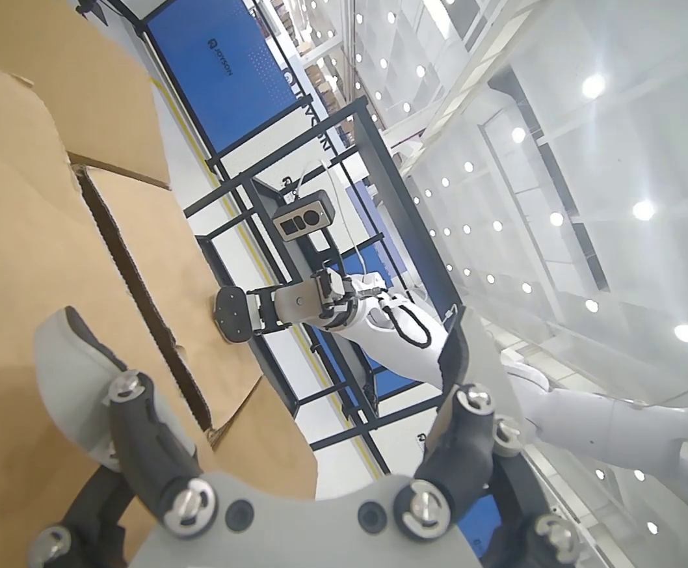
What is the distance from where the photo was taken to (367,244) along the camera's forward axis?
2.93 m

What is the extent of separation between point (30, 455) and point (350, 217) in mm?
2918

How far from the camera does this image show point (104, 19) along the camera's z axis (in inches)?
82.35

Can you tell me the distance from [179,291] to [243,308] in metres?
0.08

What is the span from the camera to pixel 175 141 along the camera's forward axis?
7.945 ft

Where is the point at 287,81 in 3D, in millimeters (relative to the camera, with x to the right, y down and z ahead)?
(-496, -1779, 2717)

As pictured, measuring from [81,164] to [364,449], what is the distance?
3.59 m

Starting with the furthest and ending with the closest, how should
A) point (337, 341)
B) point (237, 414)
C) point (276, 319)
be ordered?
point (337, 341)
point (276, 319)
point (237, 414)

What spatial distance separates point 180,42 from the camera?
104.97 inches

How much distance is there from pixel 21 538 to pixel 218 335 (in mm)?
209

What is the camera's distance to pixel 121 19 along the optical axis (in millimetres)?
2429

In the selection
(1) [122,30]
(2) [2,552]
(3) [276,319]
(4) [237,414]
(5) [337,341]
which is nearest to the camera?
(2) [2,552]

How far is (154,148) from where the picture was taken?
29.6 centimetres

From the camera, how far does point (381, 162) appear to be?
0.78 m

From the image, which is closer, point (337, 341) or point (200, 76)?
point (337, 341)

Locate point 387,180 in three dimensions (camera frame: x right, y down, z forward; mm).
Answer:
(107, -258, 801)

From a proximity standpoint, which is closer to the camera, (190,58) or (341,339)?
(341,339)

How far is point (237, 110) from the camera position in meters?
2.79

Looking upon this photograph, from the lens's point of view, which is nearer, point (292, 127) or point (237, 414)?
point (237, 414)

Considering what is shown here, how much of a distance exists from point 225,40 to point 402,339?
335.6cm

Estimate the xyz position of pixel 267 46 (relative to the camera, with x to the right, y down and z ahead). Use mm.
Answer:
(-659, -2076, 2663)

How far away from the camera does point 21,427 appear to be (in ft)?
0.32
